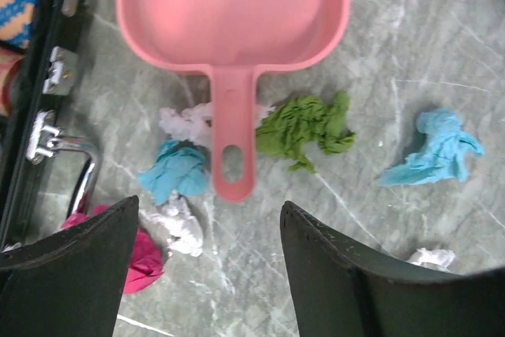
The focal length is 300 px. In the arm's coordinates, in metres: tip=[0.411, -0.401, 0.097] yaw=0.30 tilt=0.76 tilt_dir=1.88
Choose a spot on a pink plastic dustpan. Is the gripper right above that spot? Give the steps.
Pink plastic dustpan: pixel (231, 42)
Going straight down, the gripper lands at: (212, 192)
Offset right in the picture ~ 0.011 m
Offset up in the picture ~ 0.097 m
Picture right, in the arm's axes = (cos(yaw), sin(yaw)) = (cos(0.30), sin(0.30)) = (0.955, 0.296)
Picture up, in the arm's axes = (-sin(yaw), cos(yaw)) = (-0.296, 0.955)
Move = offset right * picture right + offset up * picture up = 0.011 * (0.955, 0.296) + 0.097 * (-0.296, 0.955) = (-0.018, 0.096) m
Goal = tip + move = (0.411, -0.401) + (-0.018, 0.096) = (0.393, -0.305) m
Length of the move = sqrt((-0.018)**2 + 0.096**2) = 0.098 m
Lined up (within 0.02 m)? 0.098 >= 0.02, so no
